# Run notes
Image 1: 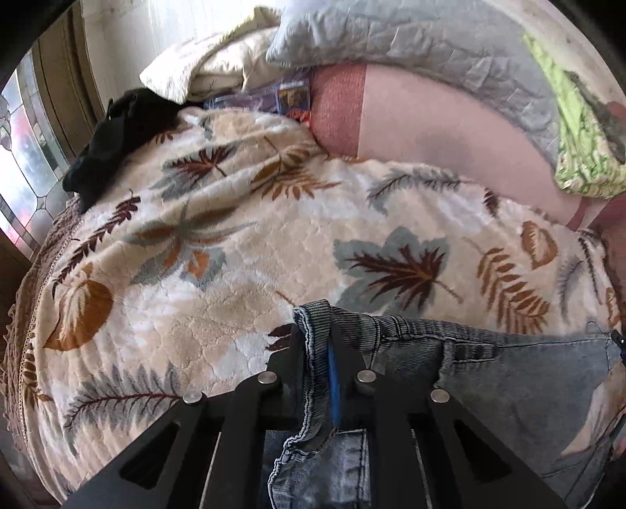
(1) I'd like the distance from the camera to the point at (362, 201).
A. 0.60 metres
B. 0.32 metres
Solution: B
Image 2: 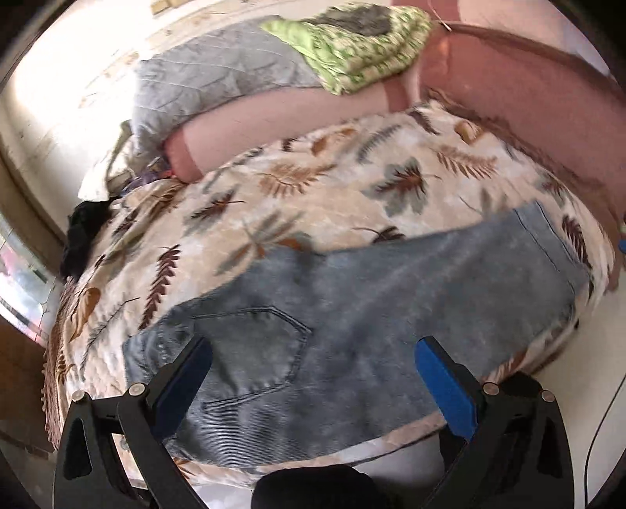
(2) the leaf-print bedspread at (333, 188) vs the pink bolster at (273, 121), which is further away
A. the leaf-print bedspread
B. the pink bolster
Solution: B
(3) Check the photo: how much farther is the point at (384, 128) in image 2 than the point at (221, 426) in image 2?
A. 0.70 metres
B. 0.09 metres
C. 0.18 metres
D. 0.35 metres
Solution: D
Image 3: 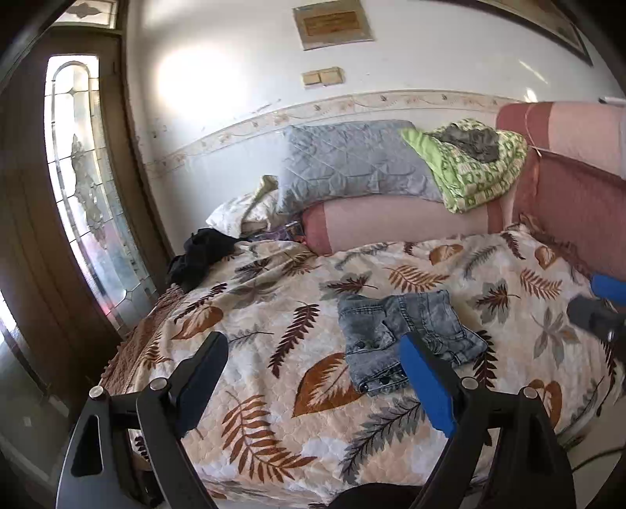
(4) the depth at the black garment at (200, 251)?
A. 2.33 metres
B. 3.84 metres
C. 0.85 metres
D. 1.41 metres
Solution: C
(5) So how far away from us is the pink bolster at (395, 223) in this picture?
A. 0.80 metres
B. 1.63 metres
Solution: A
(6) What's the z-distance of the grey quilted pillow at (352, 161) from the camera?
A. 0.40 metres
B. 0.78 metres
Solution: B
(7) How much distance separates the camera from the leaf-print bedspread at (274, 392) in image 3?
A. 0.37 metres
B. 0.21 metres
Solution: A
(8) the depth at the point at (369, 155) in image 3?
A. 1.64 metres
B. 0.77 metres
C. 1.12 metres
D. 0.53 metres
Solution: B
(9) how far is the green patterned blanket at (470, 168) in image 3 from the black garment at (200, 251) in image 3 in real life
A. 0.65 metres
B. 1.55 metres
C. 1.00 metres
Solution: C
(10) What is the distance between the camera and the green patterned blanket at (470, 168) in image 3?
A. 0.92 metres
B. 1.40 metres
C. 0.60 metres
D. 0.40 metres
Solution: C
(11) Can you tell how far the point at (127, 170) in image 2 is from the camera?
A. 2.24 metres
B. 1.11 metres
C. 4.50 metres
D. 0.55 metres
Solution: D
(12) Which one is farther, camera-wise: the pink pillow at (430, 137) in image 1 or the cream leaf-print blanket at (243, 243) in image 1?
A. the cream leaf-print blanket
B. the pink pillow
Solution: B
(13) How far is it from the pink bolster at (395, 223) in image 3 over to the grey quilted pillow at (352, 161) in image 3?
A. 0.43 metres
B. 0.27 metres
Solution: B
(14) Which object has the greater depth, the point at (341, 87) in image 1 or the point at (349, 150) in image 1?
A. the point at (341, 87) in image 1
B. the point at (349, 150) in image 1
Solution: B
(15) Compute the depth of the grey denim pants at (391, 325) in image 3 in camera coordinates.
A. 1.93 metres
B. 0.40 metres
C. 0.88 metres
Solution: B
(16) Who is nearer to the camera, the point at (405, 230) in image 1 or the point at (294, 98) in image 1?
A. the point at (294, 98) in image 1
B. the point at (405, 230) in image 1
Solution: B
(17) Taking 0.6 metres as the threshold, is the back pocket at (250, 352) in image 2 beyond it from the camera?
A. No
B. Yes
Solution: A
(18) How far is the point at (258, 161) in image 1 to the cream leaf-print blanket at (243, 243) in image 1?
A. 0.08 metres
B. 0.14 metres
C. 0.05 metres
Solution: B
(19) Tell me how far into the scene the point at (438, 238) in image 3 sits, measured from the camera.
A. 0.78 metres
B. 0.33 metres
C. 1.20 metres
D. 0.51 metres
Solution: A
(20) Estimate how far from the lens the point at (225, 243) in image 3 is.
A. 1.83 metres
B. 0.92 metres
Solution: B
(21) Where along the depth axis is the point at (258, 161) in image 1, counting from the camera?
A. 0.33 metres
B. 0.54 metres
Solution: A
